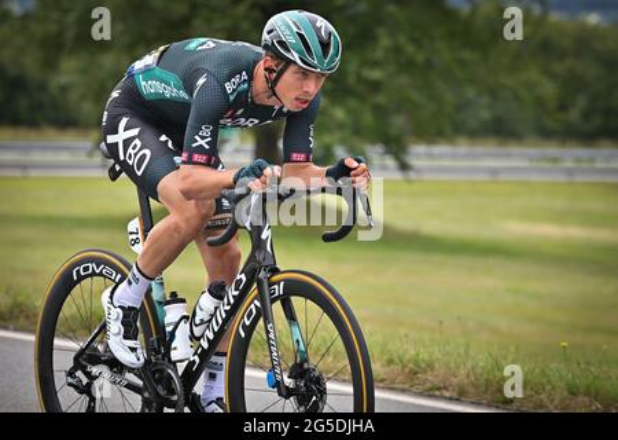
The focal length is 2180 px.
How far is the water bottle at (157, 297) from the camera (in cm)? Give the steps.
Endpoints: (160, 275), (160, 325)
Real size ≈ 22.3 cm
Size in the image = 325 - 275 = 50 px
Distance from the camera = focal length × real size / size in the image = 2180 × 22.3 / 50 = 972.3 cm
